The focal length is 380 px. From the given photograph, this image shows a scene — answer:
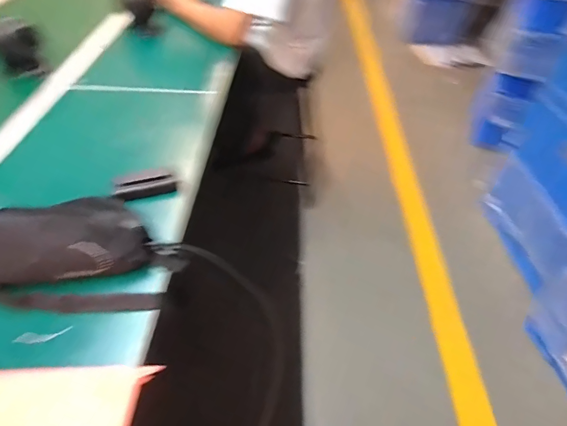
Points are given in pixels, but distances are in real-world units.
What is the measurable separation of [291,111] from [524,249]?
1.069 meters

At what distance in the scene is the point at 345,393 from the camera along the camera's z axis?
1314mm

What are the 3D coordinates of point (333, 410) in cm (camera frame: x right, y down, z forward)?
(17.1, 68.0, 129.7)

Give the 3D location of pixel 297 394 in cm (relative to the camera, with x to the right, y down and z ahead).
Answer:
(3.7, 50.3, 104.4)

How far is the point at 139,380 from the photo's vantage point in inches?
15.63

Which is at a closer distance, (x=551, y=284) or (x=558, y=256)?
(x=551, y=284)

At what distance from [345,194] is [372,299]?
461 mm

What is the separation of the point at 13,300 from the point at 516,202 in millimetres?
1579

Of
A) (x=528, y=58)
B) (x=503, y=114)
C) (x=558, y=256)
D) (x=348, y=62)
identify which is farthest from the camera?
(x=348, y=62)

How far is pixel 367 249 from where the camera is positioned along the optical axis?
5.067 ft

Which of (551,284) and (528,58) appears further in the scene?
(528,58)

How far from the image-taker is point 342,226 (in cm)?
159.8

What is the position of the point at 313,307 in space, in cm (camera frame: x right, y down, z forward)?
(11.7, 37.3, 148.1)

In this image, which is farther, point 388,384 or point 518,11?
point 518,11

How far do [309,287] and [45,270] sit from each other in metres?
1.151

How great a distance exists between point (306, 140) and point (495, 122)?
33.38 inches

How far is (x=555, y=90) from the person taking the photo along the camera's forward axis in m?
1.317

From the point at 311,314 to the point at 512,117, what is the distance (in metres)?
1.169

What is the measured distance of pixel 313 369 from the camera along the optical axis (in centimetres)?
138.7

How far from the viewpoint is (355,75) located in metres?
1.840

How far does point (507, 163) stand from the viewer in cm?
149.3

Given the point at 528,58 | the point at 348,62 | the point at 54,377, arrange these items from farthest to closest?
1. the point at 348,62
2. the point at 528,58
3. the point at 54,377

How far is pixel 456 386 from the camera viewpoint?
1.170 metres
